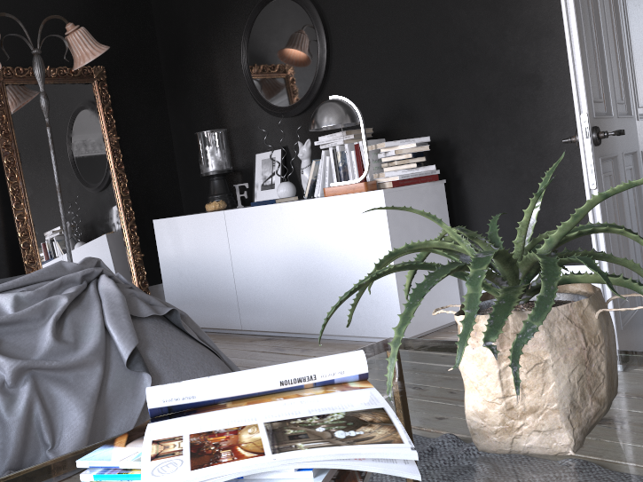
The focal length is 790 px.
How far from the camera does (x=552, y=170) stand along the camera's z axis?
3.70 ft

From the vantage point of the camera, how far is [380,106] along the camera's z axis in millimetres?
5123

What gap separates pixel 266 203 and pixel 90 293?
185 cm

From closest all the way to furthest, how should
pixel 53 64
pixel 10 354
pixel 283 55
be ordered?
1. pixel 10 354
2. pixel 283 55
3. pixel 53 64

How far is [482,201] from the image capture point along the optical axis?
4684mm

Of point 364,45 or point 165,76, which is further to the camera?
point 165,76

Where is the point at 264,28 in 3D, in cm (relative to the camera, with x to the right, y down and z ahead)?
(-42, -156, 575)

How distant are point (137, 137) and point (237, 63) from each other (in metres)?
1.17

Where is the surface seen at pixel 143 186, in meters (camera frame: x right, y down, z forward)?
(-1.52, -0.46, 6.64)

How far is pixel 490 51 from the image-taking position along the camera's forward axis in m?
4.49

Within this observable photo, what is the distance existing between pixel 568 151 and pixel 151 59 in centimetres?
392

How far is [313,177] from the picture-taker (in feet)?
16.9

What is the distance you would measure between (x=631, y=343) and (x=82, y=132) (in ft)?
14.7

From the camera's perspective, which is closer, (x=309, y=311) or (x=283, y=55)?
(x=309, y=311)

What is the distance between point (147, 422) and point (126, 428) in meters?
2.12

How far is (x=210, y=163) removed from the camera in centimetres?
607

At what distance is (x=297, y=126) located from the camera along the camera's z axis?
18.7 feet

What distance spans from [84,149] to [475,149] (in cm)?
319

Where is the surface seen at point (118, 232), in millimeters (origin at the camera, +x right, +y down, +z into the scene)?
(-1641, -72, 6301)

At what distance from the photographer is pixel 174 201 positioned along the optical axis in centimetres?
685

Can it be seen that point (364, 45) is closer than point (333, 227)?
No

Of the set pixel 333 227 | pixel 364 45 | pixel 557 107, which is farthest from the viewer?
pixel 364 45

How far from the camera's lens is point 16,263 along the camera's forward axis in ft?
19.2
